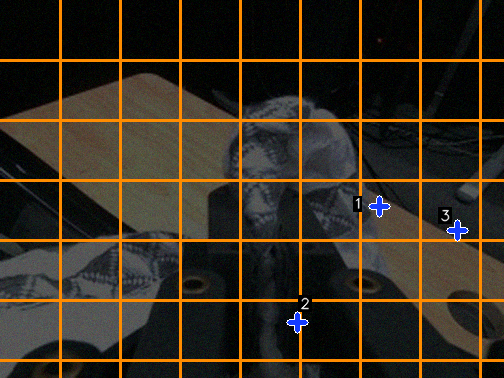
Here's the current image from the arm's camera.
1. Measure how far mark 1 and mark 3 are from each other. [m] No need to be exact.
1.2 metres.
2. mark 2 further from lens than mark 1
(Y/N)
N.
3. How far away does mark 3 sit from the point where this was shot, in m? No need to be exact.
1.5 metres.
